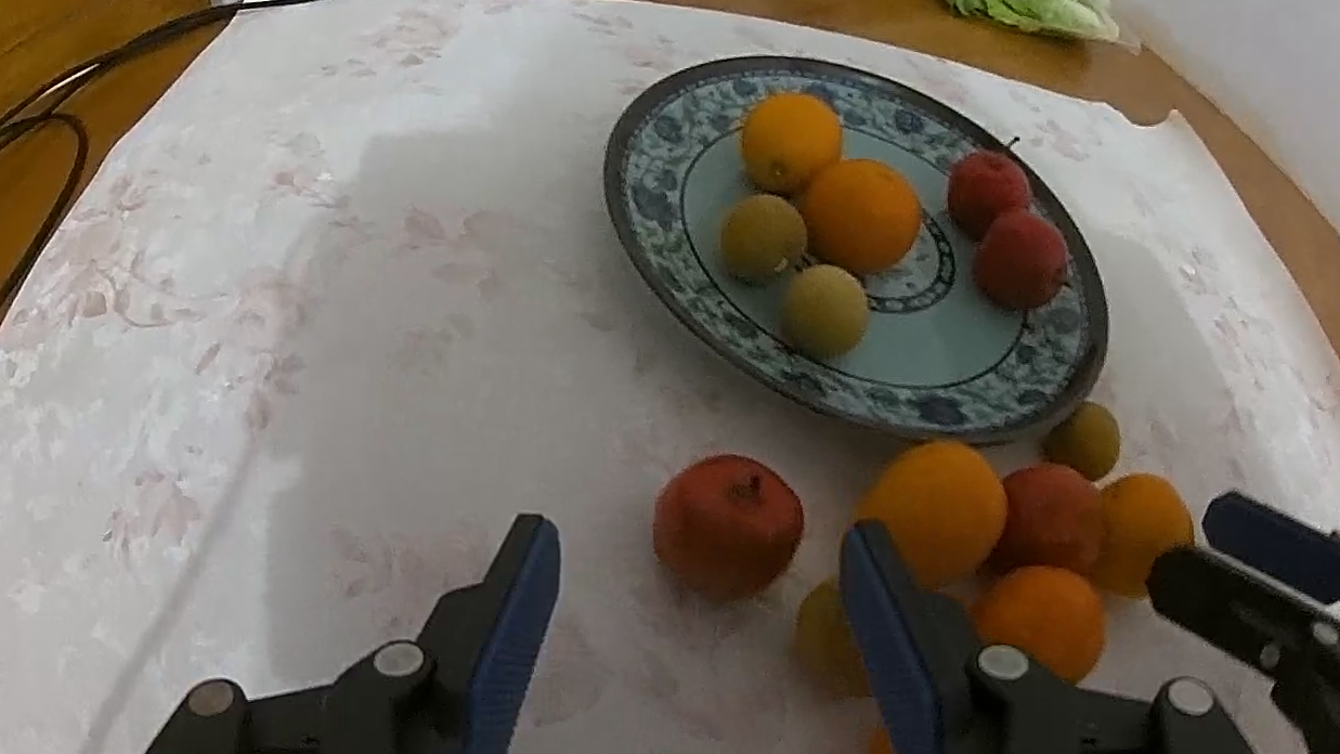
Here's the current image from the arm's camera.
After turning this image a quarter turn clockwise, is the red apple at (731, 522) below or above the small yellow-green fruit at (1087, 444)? Above.
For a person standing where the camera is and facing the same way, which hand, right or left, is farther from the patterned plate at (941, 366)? Left.
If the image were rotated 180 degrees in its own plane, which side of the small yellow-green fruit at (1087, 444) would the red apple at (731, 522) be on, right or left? Right.
